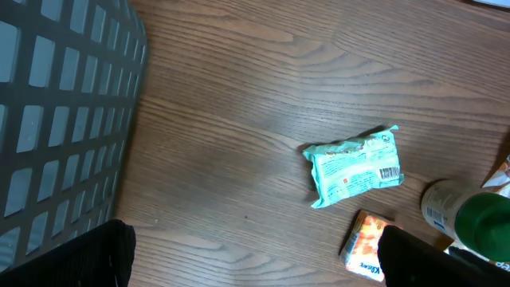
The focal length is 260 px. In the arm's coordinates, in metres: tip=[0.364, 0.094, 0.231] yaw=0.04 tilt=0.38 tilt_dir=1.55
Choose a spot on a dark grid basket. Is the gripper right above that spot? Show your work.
Dark grid basket: at (73, 42)
Spot straight below the gripper: (251, 155)
Gap right in the picture ≈ -0.110 m
Gap up in the picture ≈ 0.090 m
Picture right, in the arm's axes = (cos(yaw), sin(yaw)) = (cos(0.04), sin(0.04)) = (0.999, 0.040)
Picture up, in the arm's axes = (-sin(yaw), cos(yaw)) = (-0.040, 0.999)
Move = gap right × picture right + gap up × picture up = -0.110 × (0.999, 0.040) + 0.090 × (-0.040, 0.999) = (-0.113, 0.086) m
Target = tip + move = (0.364, 0.094) + (-0.113, 0.086) = (0.251, 0.180) m
Distance to move = √((-0.113)² + 0.086²) = 0.142 m
Lined up (within 0.02 m)? 0.142 ≥ 0.02, so no
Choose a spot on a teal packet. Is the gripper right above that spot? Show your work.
Teal packet: at (356, 166)
Spot straight below the gripper: (251, 155)
Gap right in the picture ≈ 0.127 m
Gap up in the picture ≈ -0.009 m
Picture right, in the arm's axes = (cos(yaw), sin(yaw)) = (cos(0.04), sin(0.04)) = (0.999, 0.040)
Picture up, in the arm's axes = (-sin(yaw), cos(yaw)) = (-0.040, 0.999)
Move = gap right × picture right + gap up × picture up = 0.127 × (0.999, 0.040) + (-0.009) × (-0.040, 0.999) = (0.127, -0.004) m
Target = tip + move = (0.364, 0.094) + (0.127, -0.004) = (0.491, 0.090) m
Distance to move = √(0.127² + (-0.004)²) = 0.127 m
Lined up (within 0.02 m)? 0.127 ≥ 0.02, so no
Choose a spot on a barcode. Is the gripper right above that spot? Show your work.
Barcode: at (388, 172)
Spot straight below the gripper: (251, 155)
Gap right in the picture ≈ 0.168 m
Gap up in the picture ≈ -0.018 m
Picture right, in the arm's axes = (cos(yaw), sin(yaw)) = (cos(0.04), sin(0.04)) = (0.999, 0.040)
Picture up, in the arm's axes = (-sin(yaw), cos(yaw)) = (-0.040, 0.999)
Move = gap right × picture right + gap up × picture up = 0.168 × (0.999, 0.040) + (-0.018) × (-0.040, 0.999) = (0.169, -0.011) m
Target = tip + move = (0.364, 0.094) + (0.169, -0.011) = (0.533, 0.083) m
Distance to move = √(0.169² + (-0.011)²) = 0.169 m
Lined up (within 0.02 m)? 0.169 ≥ 0.02, so no
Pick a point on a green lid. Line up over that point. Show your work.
Green lid: at (482, 219)
Spot straight below the gripper: (251, 155)
Gap right in the picture ≈ 0.234 m
Gap up in the picture ≈ -0.053 m
Picture right, in the arm's axes = (cos(yaw), sin(yaw)) = (cos(0.04), sin(0.04)) = (0.999, 0.040)
Picture up, in the arm's axes = (-sin(yaw), cos(yaw)) = (-0.040, 0.999)
Move = gap right × picture right + gap up × picture up = 0.234 × (0.999, 0.040) + (-0.053) × (-0.040, 0.999) = (0.236, -0.044) m
Target = tip + move = (0.364, 0.094) + (0.236, -0.044) = (0.600, 0.050) m
Distance to move = √(0.236² + (-0.044)²) = 0.240 m
Lined up already (within 0.02 m)? 0.240 ≥ 0.02, so no
